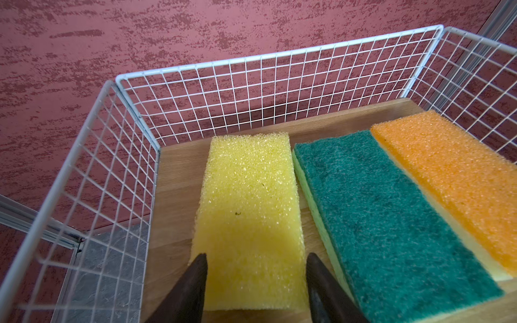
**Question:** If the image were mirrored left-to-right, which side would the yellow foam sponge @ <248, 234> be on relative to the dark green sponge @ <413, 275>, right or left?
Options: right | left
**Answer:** right

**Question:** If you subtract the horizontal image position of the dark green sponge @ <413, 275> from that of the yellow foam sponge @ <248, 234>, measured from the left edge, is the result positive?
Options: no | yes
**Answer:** no

